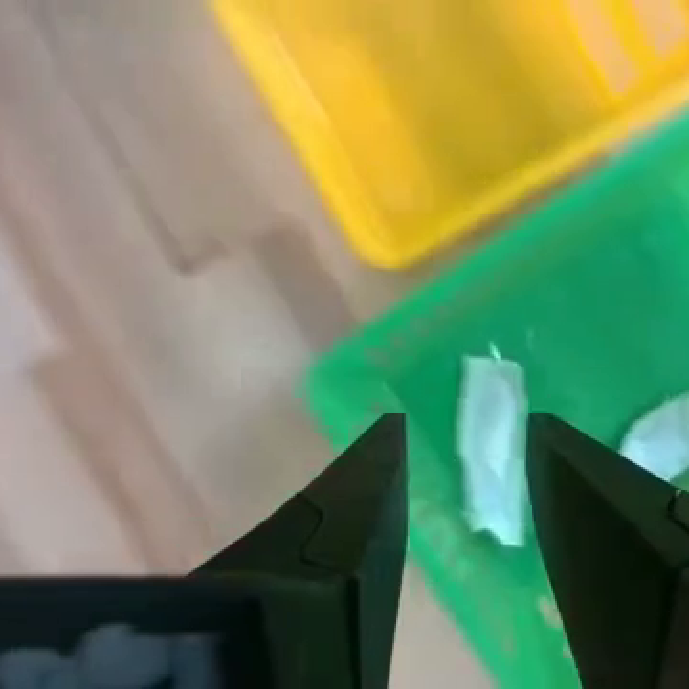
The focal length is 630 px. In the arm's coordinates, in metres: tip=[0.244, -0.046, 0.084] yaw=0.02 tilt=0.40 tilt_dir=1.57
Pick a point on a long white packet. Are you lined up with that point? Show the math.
Long white packet: at (490, 460)
Spot straight below the gripper: (452, 410)
Offset right in the image: about 0.013 m
Offset up in the image: about -0.016 m
Image right, in the arm's axes = (cos(yaw), sin(yaw)) = (cos(0.02), sin(0.02)) = (1.000, 0.020)
Image up, in the arm's axes = (-sin(yaw), cos(yaw)) = (-0.020, 1.000)
Move = offset right * image right + offset up * image up = 0.013 * (1.000, 0.020) + (-0.016) * (-0.020, 1.000) = (0.013, -0.016) m
Target = tip + move = (0.244, -0.046) + (0.013, -0.016) = (0.257, -0.062) m
Distance to move = sqrt(0.013^2 + (-0.016)^2) = 0.021 m
Lined up (within 0.02 m)? 0.021 >= 0.02, so no
